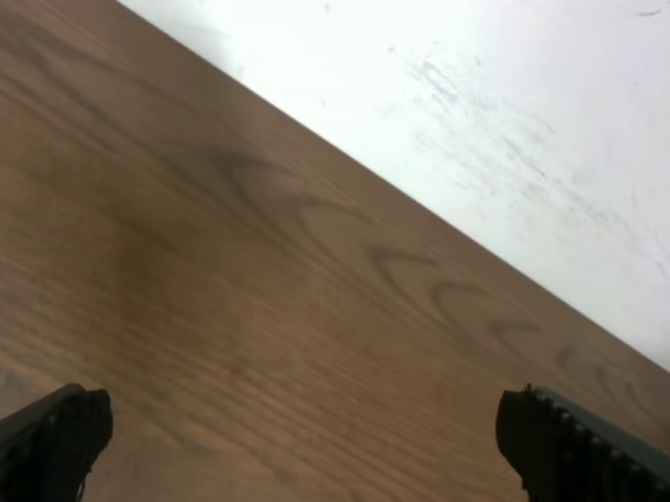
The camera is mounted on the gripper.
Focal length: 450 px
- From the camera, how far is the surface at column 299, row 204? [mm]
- 481 millimetres
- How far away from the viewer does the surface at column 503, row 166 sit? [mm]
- 501 millimetres
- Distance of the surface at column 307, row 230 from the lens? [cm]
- 47.6 centimetres
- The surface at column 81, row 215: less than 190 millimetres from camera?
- No
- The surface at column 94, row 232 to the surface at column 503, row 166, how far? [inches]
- 16.2 inches
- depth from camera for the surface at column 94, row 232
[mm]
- 358 millimetres
